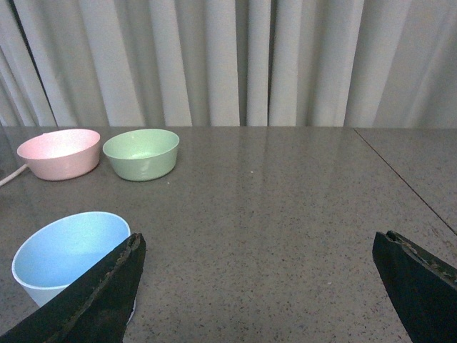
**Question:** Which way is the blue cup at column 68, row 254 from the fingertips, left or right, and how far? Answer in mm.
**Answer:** 147 mm to the left.

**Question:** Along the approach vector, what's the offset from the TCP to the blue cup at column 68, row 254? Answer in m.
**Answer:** 0.100 m.

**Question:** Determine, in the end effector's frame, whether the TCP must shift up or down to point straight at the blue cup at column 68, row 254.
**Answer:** Down.

